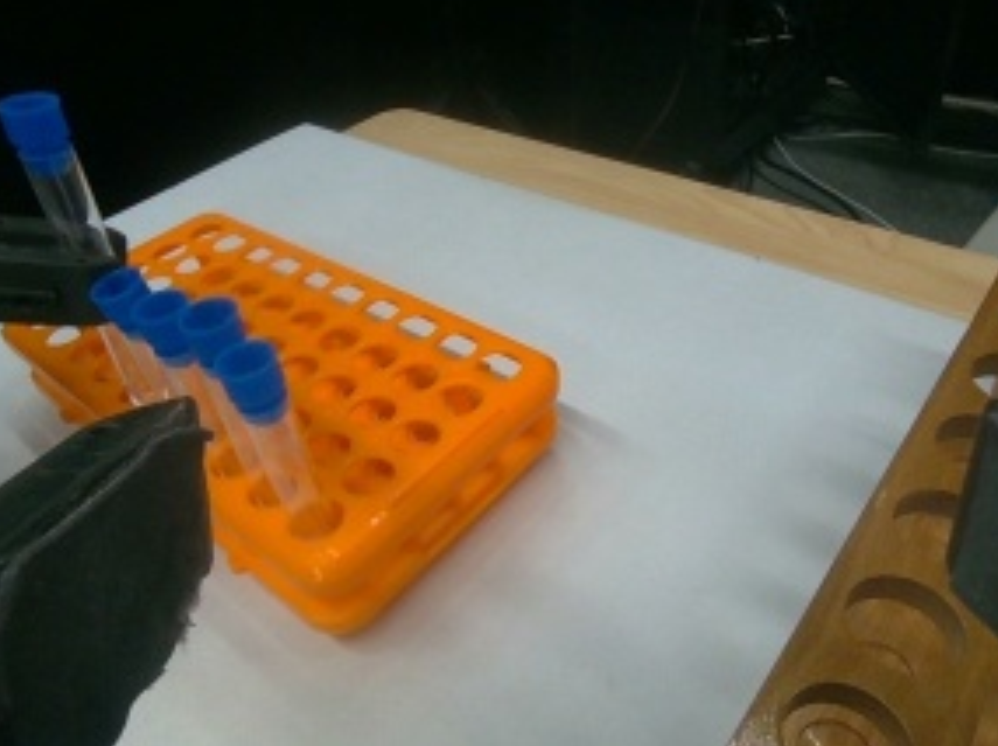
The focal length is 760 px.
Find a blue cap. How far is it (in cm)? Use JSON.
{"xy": [250, 373], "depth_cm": 19.6}
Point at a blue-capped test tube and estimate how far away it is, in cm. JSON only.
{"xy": [267, 439], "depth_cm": 20.7}
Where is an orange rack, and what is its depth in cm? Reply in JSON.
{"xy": [421, 394], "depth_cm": 28.1}
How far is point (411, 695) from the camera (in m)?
0.244
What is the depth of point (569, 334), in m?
0.377
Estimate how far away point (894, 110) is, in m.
1.600
